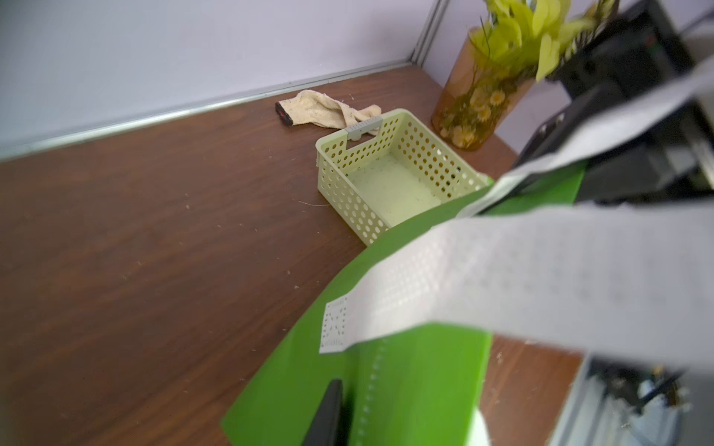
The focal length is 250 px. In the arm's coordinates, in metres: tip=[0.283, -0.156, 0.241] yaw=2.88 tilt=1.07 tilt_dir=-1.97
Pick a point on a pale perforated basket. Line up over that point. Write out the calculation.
Pale perforated basket: at (383, 180)
Spot straight below the gripper: (357, 383)
Error right in the image ≈ 0.103 m
Error up in the image ≈ 0.339 m
Image right, in the arm's axes = (cos(yaw), sin(yaw)) = (cos(2.88), sin(2.88)) = (-0.966, 0.259)
Image up, in the arm's axes = (-sin(yaw), cos(yaw)) = (-0.259, -0.966)
Move = error right × image right + error up × image up = 0.103 × (-0.966, 0.259) + 0.339 × (-0.259, -0.966) = (-0.187, -0.301) m
New position = tip + move = (0.283, -0.156) + (-0.187, -0.301) = (0.096, -0.457) m
Length of the move = √((-0.187)² + (-0.301)²) = 0.354 m
Lined up before the move (within 0.02 m)? 0.354 ≥ 0.02, so no
